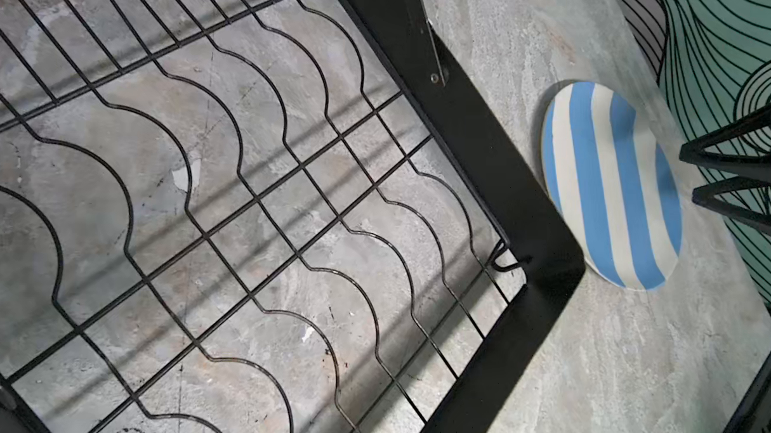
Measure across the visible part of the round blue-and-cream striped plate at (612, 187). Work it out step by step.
Physical span ≈ 20.6 cm
Edges: (560, 91), (665, 278)
Span in the image = sqrt((665 - 560)^2 + (278 - 91)^2) = 214 px
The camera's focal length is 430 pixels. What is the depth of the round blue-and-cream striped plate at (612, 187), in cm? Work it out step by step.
Distance from the camera = focal length * physical span / span in the image = 430 * 20.6 / 214 = 41.4 cm
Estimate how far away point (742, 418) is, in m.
0.44
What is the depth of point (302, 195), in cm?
26.1
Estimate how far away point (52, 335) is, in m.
0.20
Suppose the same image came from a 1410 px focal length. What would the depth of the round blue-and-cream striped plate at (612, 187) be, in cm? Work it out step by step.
Distance from the camera = focal length * physical span / span in the image = 1410 * 20.6 / 214 = 135.7 cm
